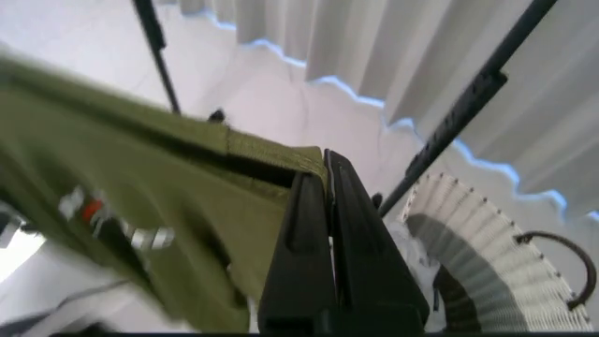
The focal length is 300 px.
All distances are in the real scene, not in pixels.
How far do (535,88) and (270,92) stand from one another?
98.2 centimetres

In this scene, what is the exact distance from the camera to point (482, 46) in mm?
944

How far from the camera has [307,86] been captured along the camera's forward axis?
1418mm

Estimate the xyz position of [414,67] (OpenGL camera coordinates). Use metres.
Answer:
(0.430, 0.372, -1.109)

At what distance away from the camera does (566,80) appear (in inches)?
35.18

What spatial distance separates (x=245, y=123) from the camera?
50.19 inches

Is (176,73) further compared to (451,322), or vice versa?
(176,73)

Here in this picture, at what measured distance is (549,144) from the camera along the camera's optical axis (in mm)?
1066

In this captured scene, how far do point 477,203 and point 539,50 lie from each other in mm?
572

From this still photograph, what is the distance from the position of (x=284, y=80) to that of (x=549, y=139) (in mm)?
1069

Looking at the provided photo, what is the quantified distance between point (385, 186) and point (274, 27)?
892 mm

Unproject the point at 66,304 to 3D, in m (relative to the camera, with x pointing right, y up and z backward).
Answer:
(-0.499, -0.294, -0.649)

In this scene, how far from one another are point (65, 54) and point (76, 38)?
0.376 ft

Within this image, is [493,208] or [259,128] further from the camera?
[259,128]

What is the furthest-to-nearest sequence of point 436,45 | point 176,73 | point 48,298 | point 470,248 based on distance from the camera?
point 176,73
point 436,45
point 48,298
point 470,248

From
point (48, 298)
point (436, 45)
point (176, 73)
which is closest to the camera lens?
point (48, 298)

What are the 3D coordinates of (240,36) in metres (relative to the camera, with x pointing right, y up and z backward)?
(-0.280, 0.653, -1.482)

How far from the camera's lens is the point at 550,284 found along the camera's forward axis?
57.8cm

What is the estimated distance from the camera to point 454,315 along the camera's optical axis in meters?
0.86

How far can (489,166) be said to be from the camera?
1258 millimetres

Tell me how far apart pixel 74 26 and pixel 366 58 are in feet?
4.69

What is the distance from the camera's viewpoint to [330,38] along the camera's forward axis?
126.1 centimetres

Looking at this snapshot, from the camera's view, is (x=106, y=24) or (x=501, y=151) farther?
(x=106, y=24)
